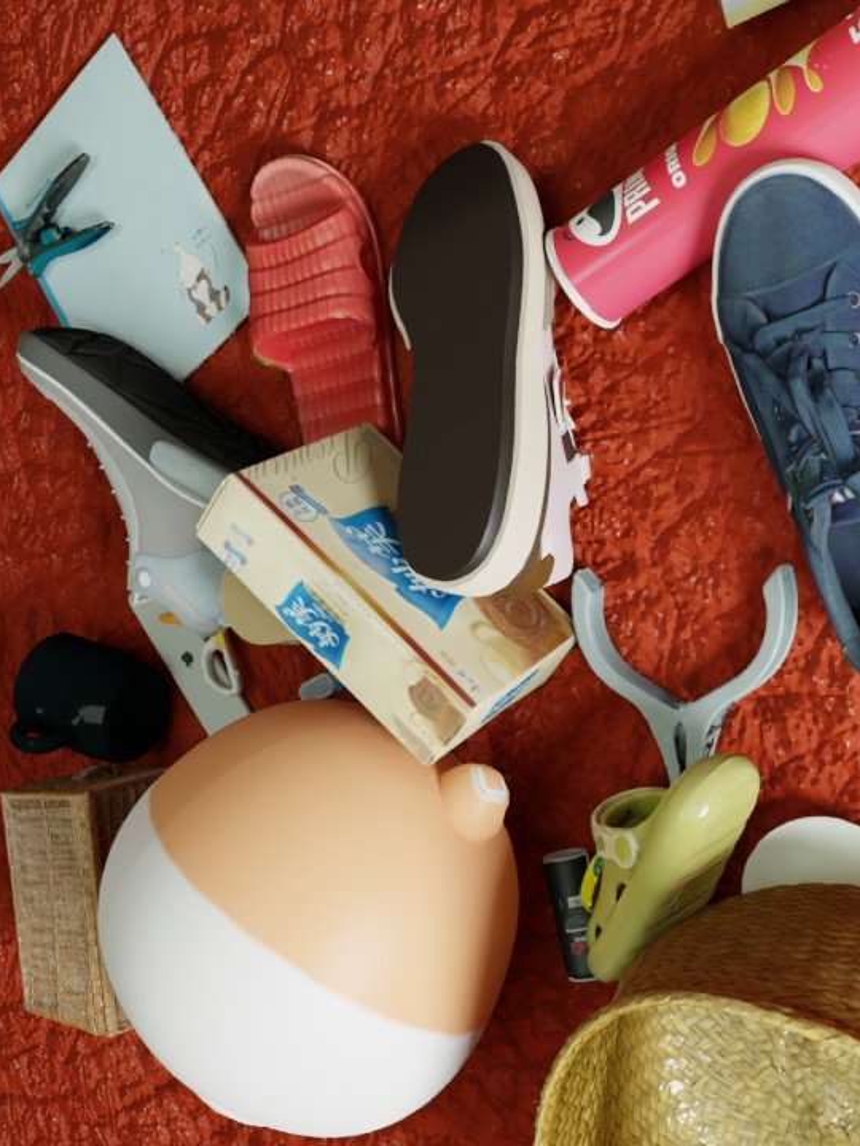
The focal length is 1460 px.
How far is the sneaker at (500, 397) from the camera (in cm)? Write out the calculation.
Edges: (480, 142), (498, 593)
True size across the line of sight ≈ 28.2 cm
Size in pixels = √((498 - 480)² + (593 - 142)²) = 451 px
Depth = focal length · true size / size in pixels = 1460 · 28.2 / 451 = 91.3 cm
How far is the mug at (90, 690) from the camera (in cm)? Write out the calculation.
Edges: (12, 699), (171, 699)
True size across the line of sight ≈ 12.3 cm
Size in pixels = 171 - 12 = 159 px
Depth = focal length · true size / size in pixels = 1460 · 12.3 / 159 = 112.9 cm
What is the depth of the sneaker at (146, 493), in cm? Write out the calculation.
Edges: (22, 334), (216, 633)
True size across the line of sight ≈ 26.5 cm
Size in pixels = √((216 - 22)² + (633 - 334)²) = 356 px
Depth = focal length · true size / size in pixels = 1460 · 26.5 / 356 = 108.7 cm
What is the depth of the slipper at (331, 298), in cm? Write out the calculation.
Edges: (299, 154), (331, 434)
True size across the line of sight ≈ 19.5 cm
Size in pixels = √((331 - 299)² + (434 - 154)²) = 282 px
Depth = focal length · true size / size in pixels = 1460 · 19.5 / 282 = 101.0 cm
